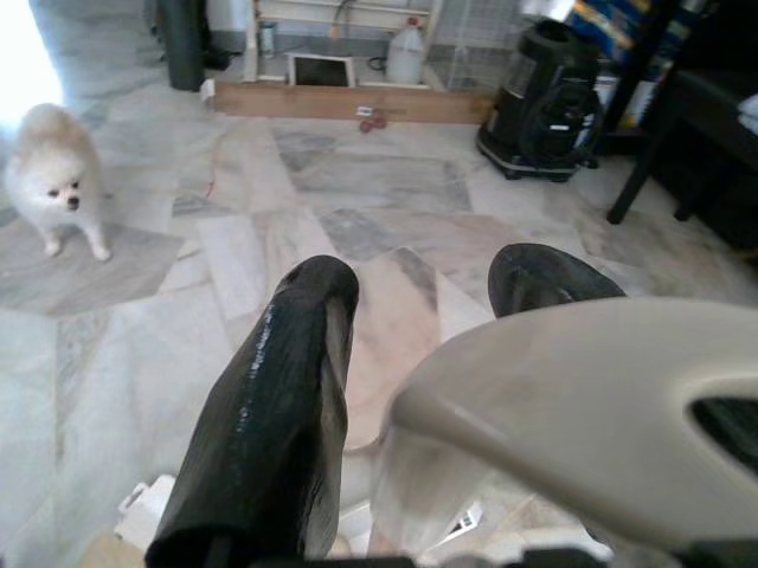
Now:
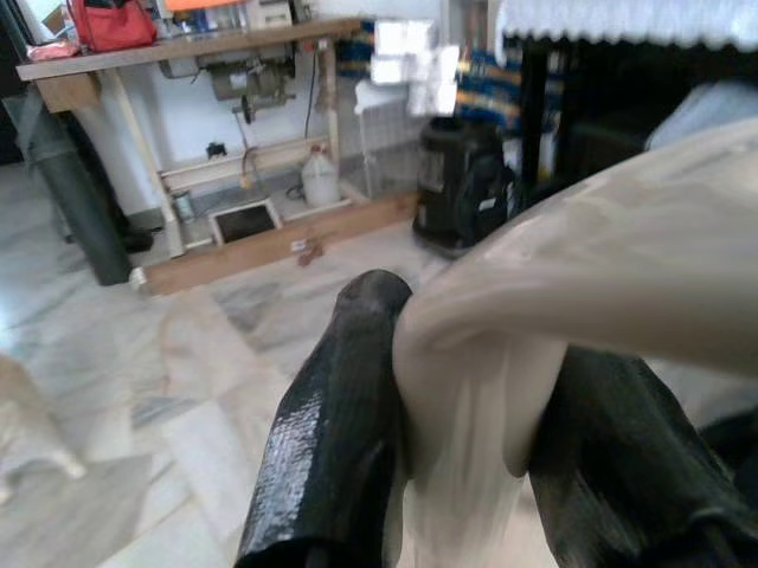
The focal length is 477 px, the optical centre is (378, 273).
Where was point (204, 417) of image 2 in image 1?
[236, 225]
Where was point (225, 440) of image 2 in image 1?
[249, 249]
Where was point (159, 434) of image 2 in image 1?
[193, 226]
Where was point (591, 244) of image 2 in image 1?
out of view
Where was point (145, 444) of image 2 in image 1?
[180, 229]
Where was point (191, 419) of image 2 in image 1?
[224, 223]
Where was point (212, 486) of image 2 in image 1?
[228, 280]
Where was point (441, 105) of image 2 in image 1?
[555, 8]
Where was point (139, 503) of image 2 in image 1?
[164, 271]
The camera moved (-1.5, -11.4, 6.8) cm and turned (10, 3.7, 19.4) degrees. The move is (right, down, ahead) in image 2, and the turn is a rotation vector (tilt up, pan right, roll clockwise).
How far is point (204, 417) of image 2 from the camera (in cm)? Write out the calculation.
Same point in image 1: (236, 225)
Lens distortion: small
With the camera's turn undone = (236, 225) rotated by (-10, -3.7, -19.4) degrees = (207, 363)
Shift in y = 363 − 417 = -54 px
Pixels from centre = 363 − 273 = 90 px
Depth = (focal length × move down − pixels from centre × move ahead) ÷ shift = (477 × (-11.4) − 90 × 6.8) ÷ (-54) = (-5437.8 − 612) ÷ (-54) = -6049.8 ÷ (-54) = 112.0 cm
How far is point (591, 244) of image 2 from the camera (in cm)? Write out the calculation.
Same point in image 1: out of view, so can't triangulate
Depth by eye ≈ 7.3 cm
